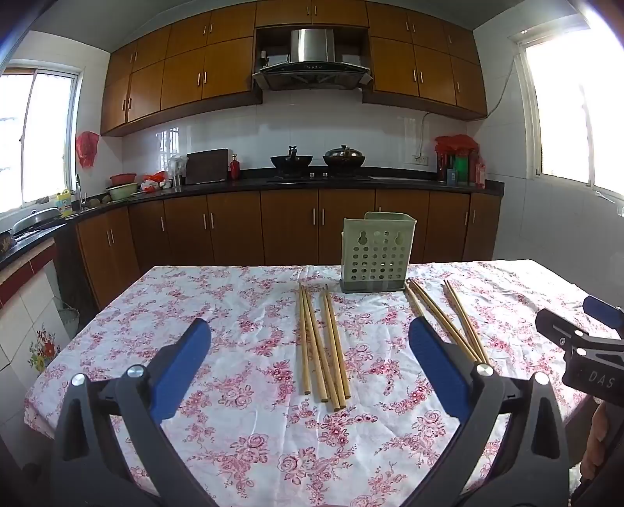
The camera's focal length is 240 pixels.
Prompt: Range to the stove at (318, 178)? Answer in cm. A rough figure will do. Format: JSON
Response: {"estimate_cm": 161}

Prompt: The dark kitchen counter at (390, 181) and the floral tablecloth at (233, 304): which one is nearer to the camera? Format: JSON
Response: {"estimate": "floral tablecloth"}

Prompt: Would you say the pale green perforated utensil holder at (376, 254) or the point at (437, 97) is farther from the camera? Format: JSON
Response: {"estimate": "point at (437, 97)"}

